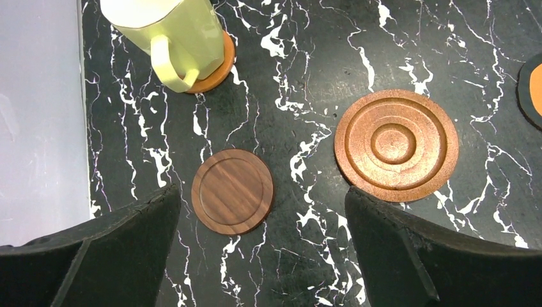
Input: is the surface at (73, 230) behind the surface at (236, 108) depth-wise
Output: Nope.
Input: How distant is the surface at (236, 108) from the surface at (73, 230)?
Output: Around 242 mm, point to point.
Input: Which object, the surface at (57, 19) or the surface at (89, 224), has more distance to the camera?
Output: My answer is the surface at (57, 19).
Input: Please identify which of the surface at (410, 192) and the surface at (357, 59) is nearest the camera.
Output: Going with the surface at (410, 192).
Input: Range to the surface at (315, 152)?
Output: Somewhere near 282 mm.
